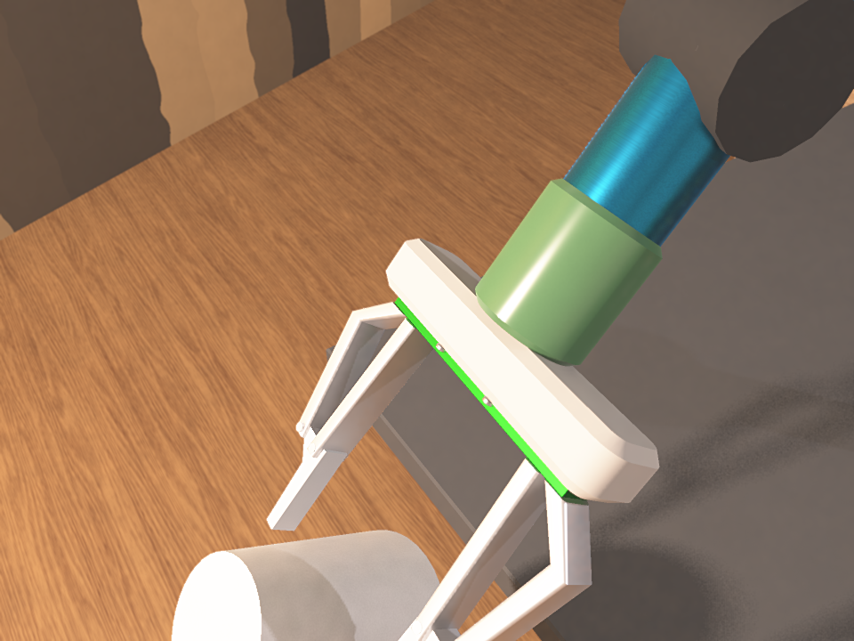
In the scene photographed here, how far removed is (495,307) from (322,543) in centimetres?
14.2

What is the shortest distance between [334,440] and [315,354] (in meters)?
1.511

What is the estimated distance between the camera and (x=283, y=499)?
1.171 feet

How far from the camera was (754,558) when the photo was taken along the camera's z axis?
49.4 cm

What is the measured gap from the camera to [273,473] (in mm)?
1598

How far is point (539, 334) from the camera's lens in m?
0.268

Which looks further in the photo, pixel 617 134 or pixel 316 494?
pixel 316 494

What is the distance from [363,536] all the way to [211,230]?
1950 mm

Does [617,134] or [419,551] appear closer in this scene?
[617,134]

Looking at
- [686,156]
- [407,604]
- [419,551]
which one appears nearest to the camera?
[686,156]

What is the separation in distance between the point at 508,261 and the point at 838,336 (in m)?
0.483

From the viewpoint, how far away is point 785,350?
0.627 m

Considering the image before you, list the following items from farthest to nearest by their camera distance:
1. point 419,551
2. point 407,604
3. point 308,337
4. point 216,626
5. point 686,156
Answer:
point 308,337 > point 419,551 > point 407,604 > point 216,626 > point 686,156

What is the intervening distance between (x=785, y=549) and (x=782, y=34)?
1.256ft

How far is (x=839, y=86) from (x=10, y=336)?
2.005 m

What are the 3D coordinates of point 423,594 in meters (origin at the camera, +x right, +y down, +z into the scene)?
(-0.001, 0.122, 0.340)

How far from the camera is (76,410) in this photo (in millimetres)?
1714

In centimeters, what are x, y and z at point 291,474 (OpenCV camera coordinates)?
(-28.5, 32.4, 159.5)

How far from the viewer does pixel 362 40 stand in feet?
10.052

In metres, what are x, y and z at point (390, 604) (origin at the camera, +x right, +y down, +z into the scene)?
(-0.015, 0.122, 0.326)

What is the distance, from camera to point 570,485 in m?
0.245

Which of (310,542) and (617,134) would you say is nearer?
(617,134)

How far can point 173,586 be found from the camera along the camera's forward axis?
142.0 cm
